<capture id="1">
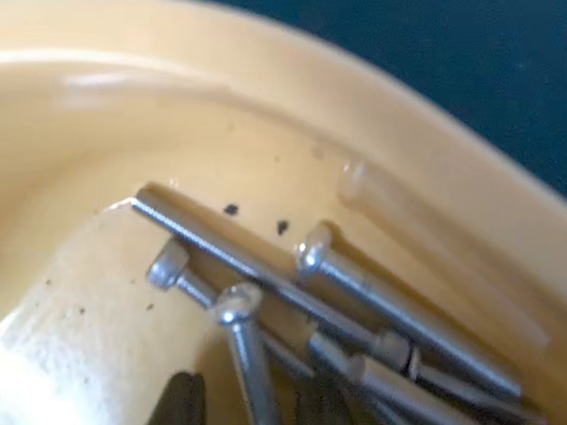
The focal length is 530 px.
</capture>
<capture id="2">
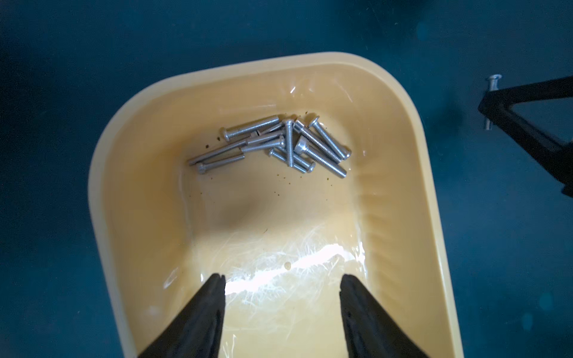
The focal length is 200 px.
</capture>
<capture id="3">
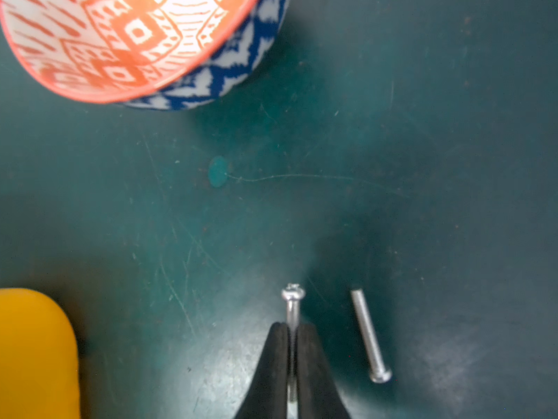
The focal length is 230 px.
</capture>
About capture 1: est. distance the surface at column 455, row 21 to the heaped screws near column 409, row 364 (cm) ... 6.3
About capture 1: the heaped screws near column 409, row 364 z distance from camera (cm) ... 9.8
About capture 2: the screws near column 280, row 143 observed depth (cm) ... 14.9
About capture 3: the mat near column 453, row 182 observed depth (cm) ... 9.8
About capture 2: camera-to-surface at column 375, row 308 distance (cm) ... 7.1
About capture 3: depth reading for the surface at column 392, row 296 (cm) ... 10.1
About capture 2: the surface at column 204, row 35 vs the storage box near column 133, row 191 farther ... surface at column 204, row 35
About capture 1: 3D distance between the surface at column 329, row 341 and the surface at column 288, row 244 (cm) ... 1.7
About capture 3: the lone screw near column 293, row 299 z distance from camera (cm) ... 9.0
